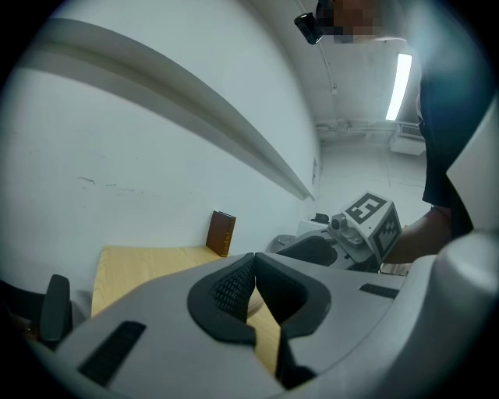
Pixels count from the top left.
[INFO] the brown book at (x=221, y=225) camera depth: 614 millimeters
